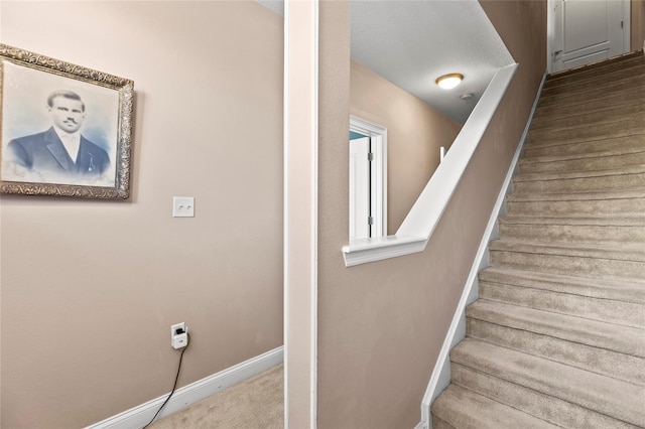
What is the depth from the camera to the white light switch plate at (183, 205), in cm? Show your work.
Opposite edges: (172, 206), (194, 206)
True span across the view: about 12.7 cm
Span in the image = 194 - 172 = 22 px
Focal length: about 310 px
Depth = focal length * true span / span in the image = 310 * 12.7 / 22 = 179.0 cm
